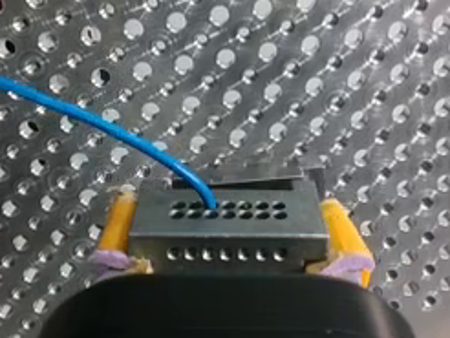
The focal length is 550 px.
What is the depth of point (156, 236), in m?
0.12
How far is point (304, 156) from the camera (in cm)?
27.5
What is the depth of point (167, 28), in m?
0.25
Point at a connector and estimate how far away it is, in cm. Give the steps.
Location: (229, 220)
Edge pixels: (124, 235), (323, 219)
Apparent span = sqrt((323 - 124)^2 + (235 - 219)^2) = 200 px
True span: about 4.4 cm
Distance from the camera = focal length * true span / apparent span = 550 * 4.4 / 200 = 12.1 cm
